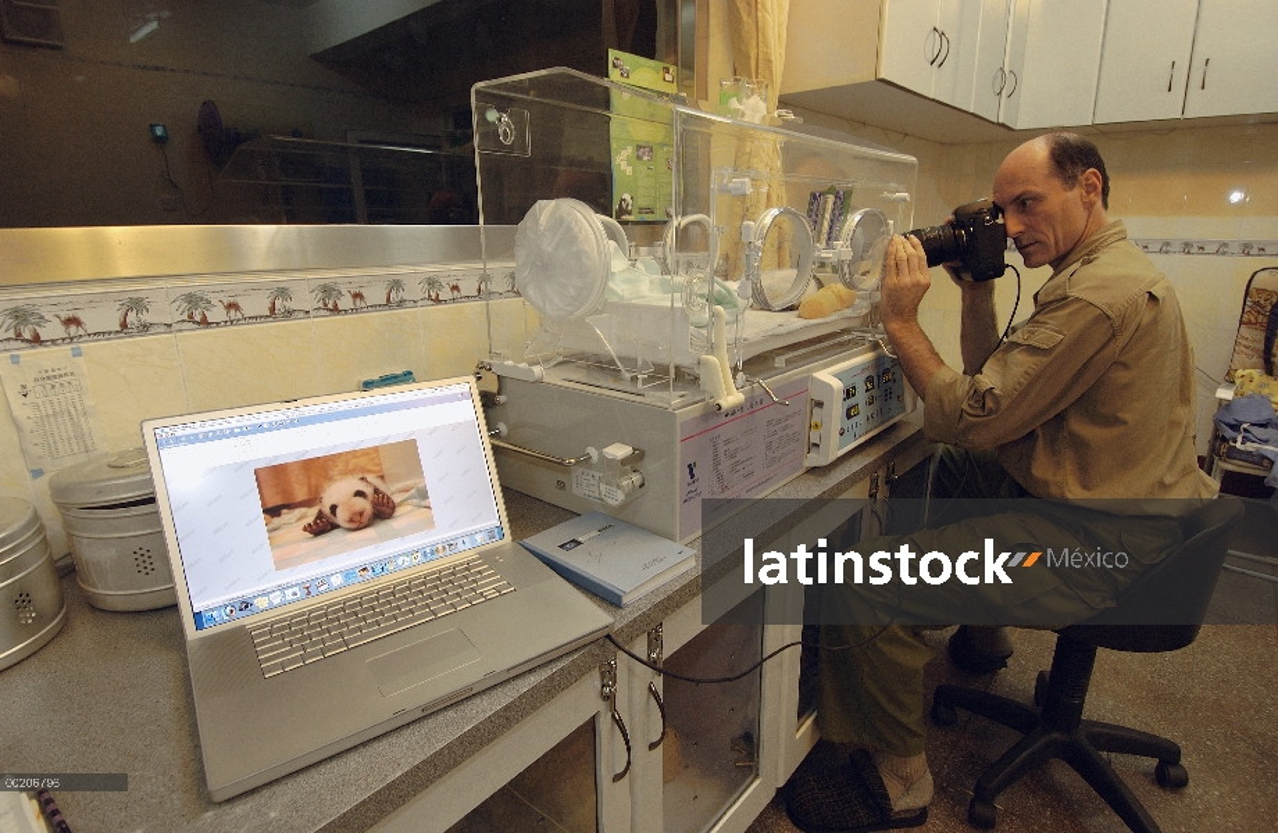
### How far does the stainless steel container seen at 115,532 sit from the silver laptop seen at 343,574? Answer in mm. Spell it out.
two hundred forty-three millimetres

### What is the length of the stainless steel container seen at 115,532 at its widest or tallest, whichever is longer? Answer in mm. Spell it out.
one hundred seventy millimetres

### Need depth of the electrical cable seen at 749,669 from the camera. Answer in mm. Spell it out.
one thousand two millimetres

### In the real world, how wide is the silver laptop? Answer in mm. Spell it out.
three hundred fifty-five millimetres

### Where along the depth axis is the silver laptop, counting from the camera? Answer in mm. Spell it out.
eight hundred fifty-three millimetres

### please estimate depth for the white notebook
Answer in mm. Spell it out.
nine hundred thirty-five millimetres

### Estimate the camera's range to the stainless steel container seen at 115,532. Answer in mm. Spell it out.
eight hundred forty-two millimetres

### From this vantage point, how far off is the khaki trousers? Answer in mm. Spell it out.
one thousand two hundred twenty-nine millimetres

